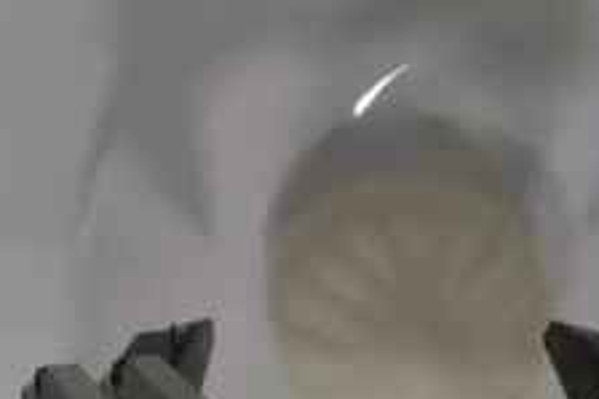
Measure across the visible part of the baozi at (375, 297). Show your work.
Physical size ≈ 8.1 cm
Opposite edges: (271, 297), (549, 297)
Size in pixels = 549 − 271 = 278 px
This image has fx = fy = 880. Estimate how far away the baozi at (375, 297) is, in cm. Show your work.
Distance from the camera = focal length × physical size ÷ size in pixels = 880 × 8.1 ÷ 278 = 25.6 cm
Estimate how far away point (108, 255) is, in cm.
24.7
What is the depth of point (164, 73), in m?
0.238
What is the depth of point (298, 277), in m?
0.254
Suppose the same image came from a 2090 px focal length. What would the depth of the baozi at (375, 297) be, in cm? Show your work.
Distance from the camera = focal length × physical size ÷ size in pixels = 2090 × 8.1 ÷ 278 = 60.9 cm
